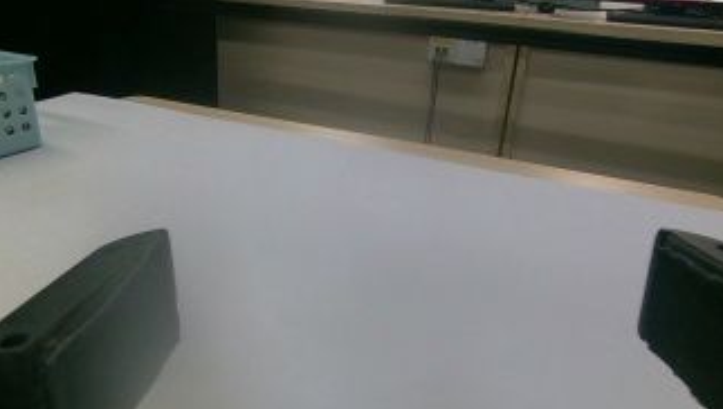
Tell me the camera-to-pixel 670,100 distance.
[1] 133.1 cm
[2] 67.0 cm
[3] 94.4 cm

[1]

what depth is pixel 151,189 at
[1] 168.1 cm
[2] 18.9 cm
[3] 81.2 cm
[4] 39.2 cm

[4]

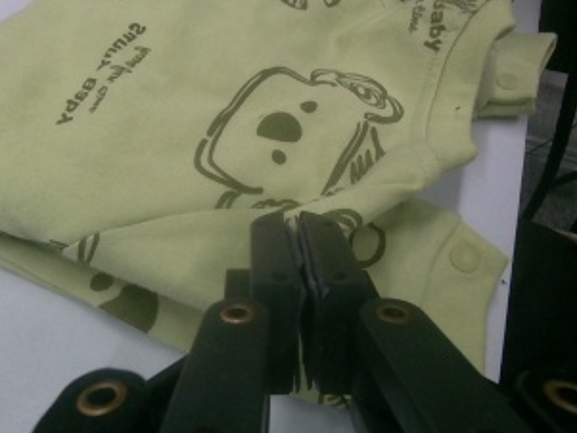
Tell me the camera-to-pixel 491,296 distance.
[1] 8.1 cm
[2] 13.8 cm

[2]

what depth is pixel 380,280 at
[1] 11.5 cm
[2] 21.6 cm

[1]

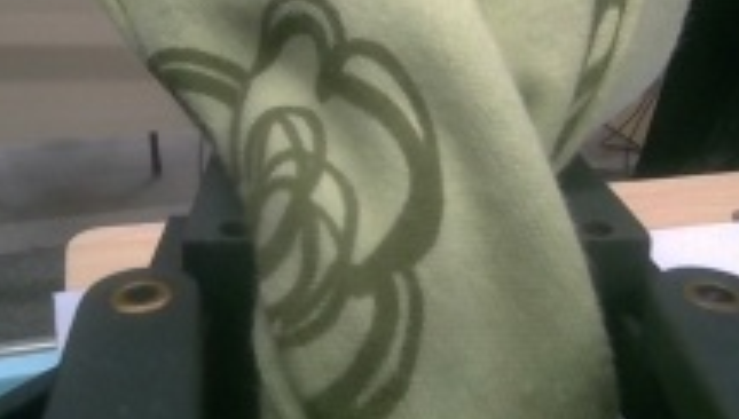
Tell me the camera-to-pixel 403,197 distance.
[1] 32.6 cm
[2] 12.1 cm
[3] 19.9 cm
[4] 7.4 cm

[4]

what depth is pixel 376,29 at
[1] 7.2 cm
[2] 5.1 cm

[1]

